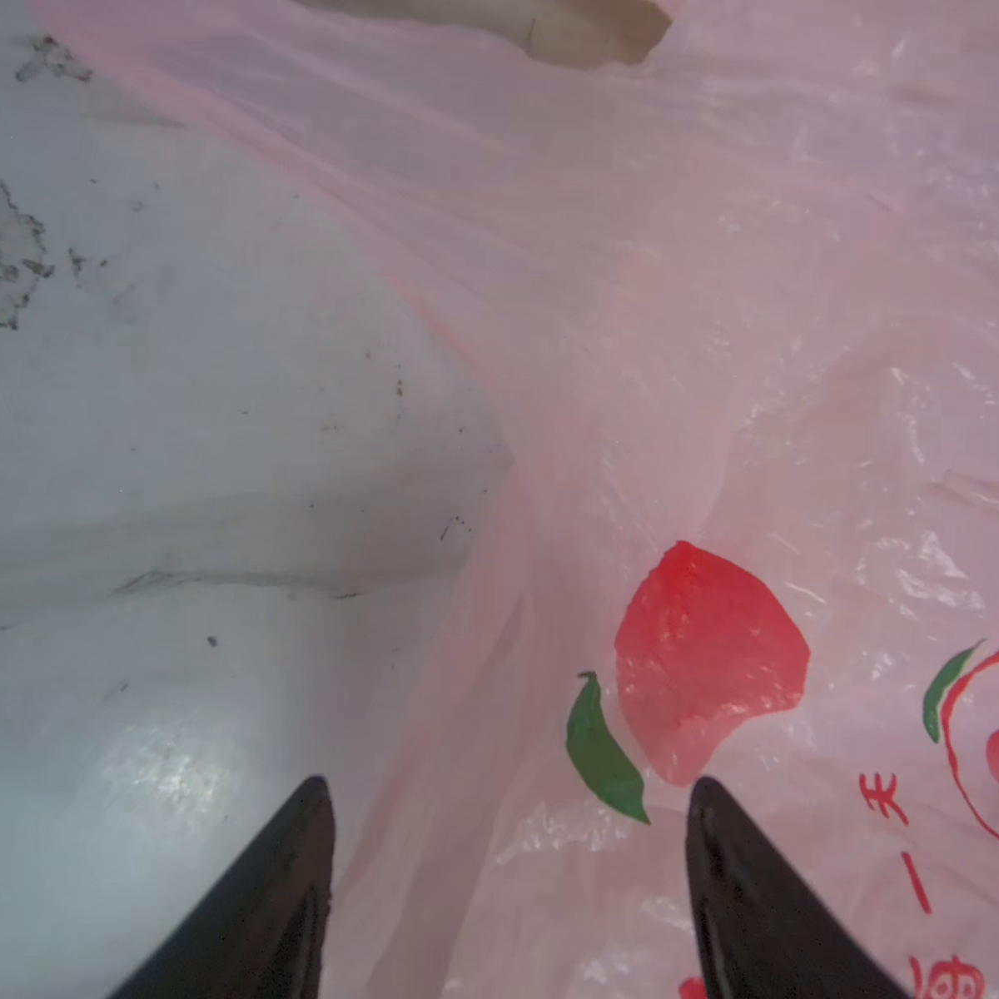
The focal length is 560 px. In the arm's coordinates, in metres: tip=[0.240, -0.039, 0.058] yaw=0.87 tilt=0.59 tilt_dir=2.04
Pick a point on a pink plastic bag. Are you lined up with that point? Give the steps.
Pink plastic bag: at (877, 320)
Going straight down, the gripper lands at: (461, 724)
Offset right in the picture ≈ 0.097 m
Offset up in the picture ≈ 0.093 m
Picture right, in the arm's axes = (cos(yaw), sin(yaw)) = (cos(0.87), sin(0.87)) = (0.645, 0.764)
Picture up, in the arm's axes = (-sin(yaw), cos(yaw)) = (-0.764, 0.645)
Move = offset right × picture right + offset up × picture up = 0.097 × (0.645, 0.764) + 0.093 × (-0.764, 0.645) = (-0.008, 0.134) m
Goal = tip + move = (0.240, -0.039) + (-0.008, 0.134) = (0.232, 0.095) m
Length of the move = √((-0.008)² + 0.134²) = 0.134 m
Lined up (within 0.02 m)? 0.134 ≥ 0.02, so no
